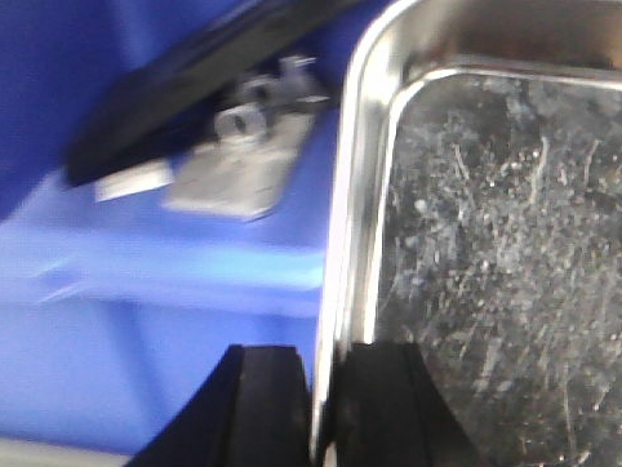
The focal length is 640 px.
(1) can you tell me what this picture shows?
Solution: it's a blurry close-up of a scuffed grey tray with a pale rim on the right, a blue area with a long dark object and a small silvery piece on the left, and dark gripper fingers at the bottom.
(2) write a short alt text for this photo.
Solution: dark gripper fingers over the edge of a scuffed tray beside a bright blue area.
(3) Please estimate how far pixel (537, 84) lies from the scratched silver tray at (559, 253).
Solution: The distance is about 39 mm.
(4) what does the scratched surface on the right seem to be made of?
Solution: it looks like worn, scuffed metal.
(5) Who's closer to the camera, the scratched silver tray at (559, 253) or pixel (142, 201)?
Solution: It looks like the scratched silver tray at (559, 253) is nearer.
